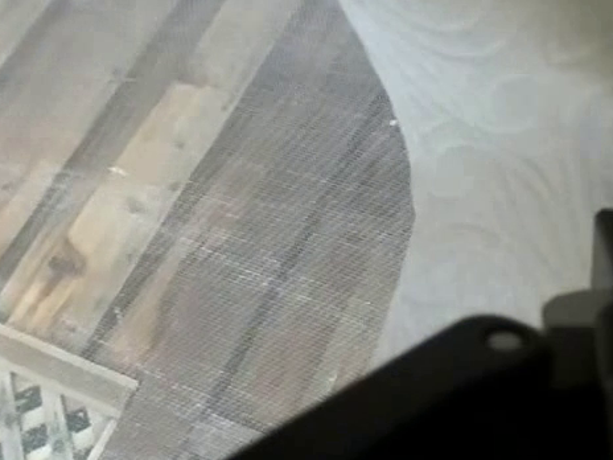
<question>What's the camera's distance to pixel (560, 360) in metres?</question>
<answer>around 0.124 metres</answer>
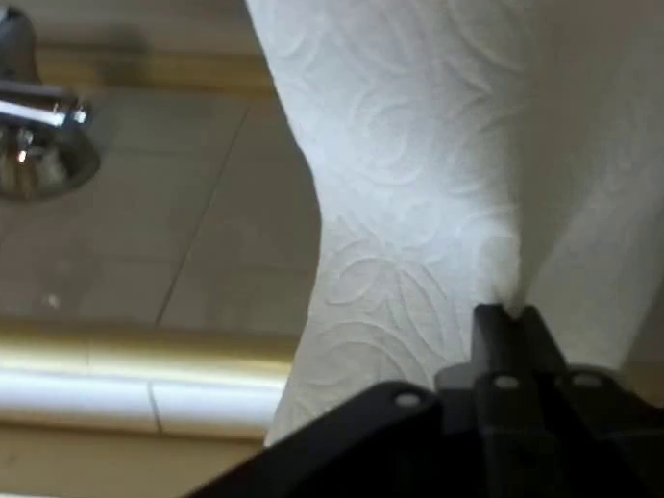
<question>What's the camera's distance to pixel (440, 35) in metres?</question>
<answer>around 0.153 metres</answer>
